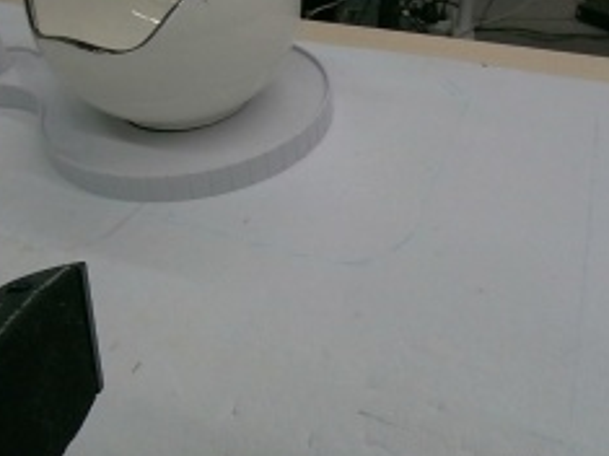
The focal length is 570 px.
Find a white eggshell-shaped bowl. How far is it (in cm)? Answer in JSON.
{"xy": [164, 24], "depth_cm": 23.3}
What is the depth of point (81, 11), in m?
0.30
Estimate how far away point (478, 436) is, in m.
0.18
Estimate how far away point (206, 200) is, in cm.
27.7
